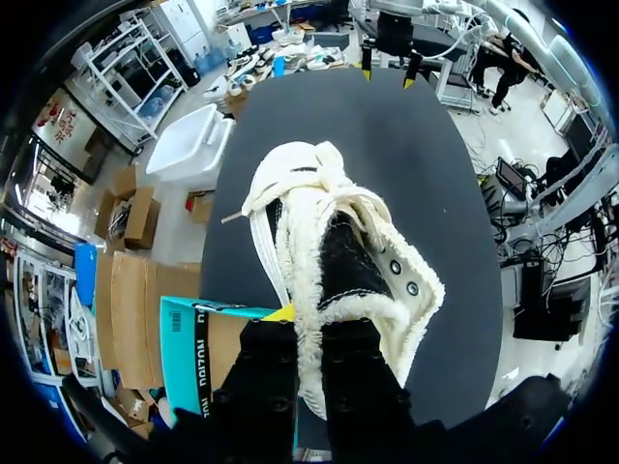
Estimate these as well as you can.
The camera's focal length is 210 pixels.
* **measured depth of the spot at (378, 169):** 43.9 centimetres
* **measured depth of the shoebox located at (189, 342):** 30.2 centimetres
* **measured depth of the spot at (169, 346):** 25.5 centimetres
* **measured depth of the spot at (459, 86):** 110.0 centimetres
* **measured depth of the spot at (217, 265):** 44.1 centimetres
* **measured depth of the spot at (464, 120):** 133.4 centimetres
